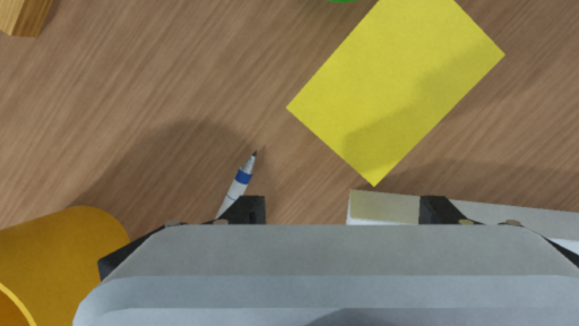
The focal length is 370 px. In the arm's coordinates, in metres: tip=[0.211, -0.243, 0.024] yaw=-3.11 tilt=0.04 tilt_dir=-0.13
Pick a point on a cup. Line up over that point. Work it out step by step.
Cup: at (43, 290)
Where the gripper would land: (346, 154)
Gap right in the image ≈ -0.153 m
Gap up in the image ≈ -0.052 m
Image right, in the arm's axes = (cos(yaw), sin(yaw)) = (cos(-3.11), sin(-3.11)) = (-1.000, -0.032)
Image up, in the arm's axes = (-sin(yaw), cos(yaw)) = (0.032, -1.000)
Move = gap right × image right + gap up × image up = -0.153 × (-1.000, -0.032) + (-0.052) × (0.032, -1.000) = (0.151, 0.057) m
Target = tip + move = (0.211, -0.243) + (0.151, 0.057) = (0.362, -0.186) m
Length of the move = √(0.151² + 0.057²) = 0.161 m
Lined up before the move (within 0.02 m)? 0.161 ≥ 0.02, so no
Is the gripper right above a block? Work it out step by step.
Block: at (395, 75)
Where the gripper would land: (346, 154)
Gap right in the image ≈ 0.023 m
Gap up in the image ≈ 0.055 m
Image right, in the arm's axes = (cos(yaw), sin(yaw)) = (cos(-3.11), sin(-3.11)) = (-1.000, -0.032)
Image up, in the arm's axes = (-sin(yaw), cos(yaw)) = (0.032, -1.000)
Move = gap right × image right + gap up × image up = 0.023 × (-1.000, -0.032) + 0.055 × (0.032, -1.000) = (-0.021, -0.056) m
Target = tip + move = (0.211, -0.243) + (-0.021, -0.056) = (0.190, -0.299) m
Length of the move = √((-0.021)² + (-0.056)²) = 0.060 m
Lined up (within 0.02 m)? 0.060 ≥ 0.02, so no
